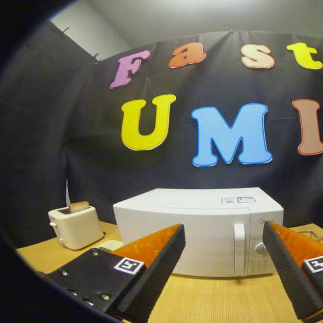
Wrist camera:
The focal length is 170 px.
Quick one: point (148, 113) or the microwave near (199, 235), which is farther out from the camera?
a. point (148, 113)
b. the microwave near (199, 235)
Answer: a
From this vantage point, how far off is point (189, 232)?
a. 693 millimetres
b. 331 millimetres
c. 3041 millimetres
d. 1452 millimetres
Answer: b
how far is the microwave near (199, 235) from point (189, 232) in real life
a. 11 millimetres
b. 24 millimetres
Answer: b
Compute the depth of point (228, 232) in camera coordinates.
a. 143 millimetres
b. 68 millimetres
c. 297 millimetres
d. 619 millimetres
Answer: c
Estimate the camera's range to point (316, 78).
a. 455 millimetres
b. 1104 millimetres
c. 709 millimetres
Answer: a
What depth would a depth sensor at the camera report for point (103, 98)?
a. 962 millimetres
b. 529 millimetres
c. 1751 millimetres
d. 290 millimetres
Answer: a
